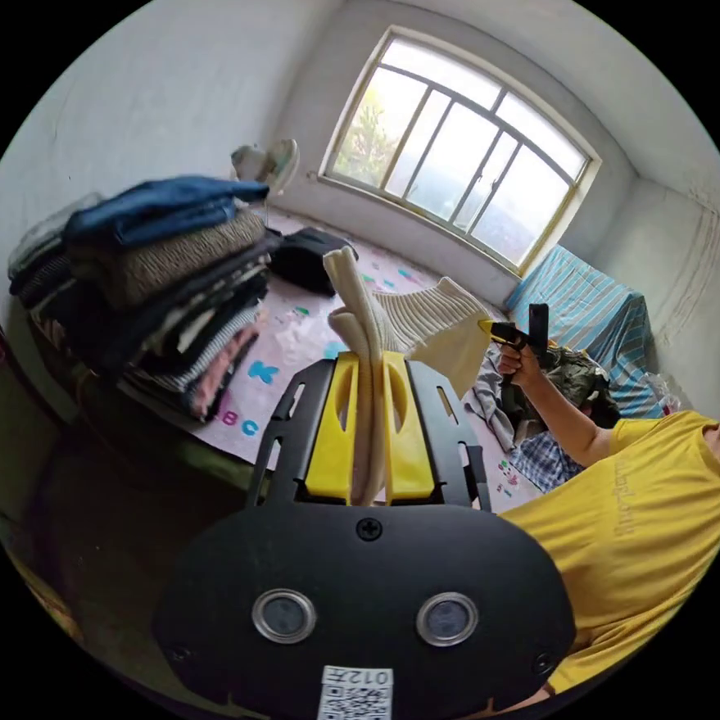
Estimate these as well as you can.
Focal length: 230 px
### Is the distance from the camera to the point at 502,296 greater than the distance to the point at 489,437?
yes

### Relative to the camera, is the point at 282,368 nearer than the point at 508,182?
yes

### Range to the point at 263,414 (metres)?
0.585

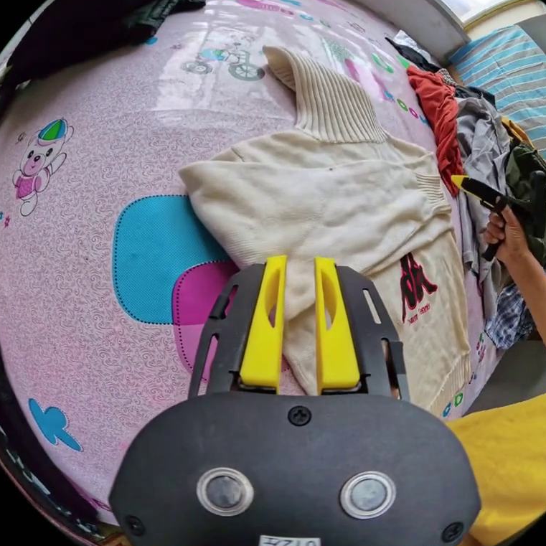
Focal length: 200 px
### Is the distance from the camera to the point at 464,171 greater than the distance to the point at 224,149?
yes

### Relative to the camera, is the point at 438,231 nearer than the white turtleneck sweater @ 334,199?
no

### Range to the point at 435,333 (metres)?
0.290

